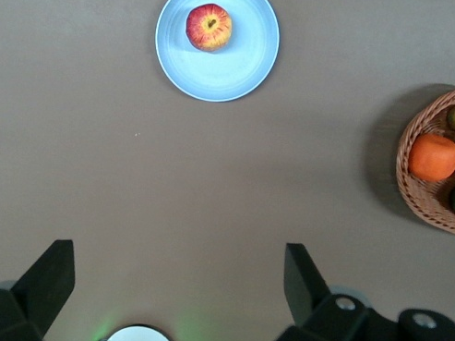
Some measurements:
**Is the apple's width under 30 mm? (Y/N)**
N

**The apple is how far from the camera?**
about 530 mm

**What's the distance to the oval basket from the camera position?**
about 615 mm

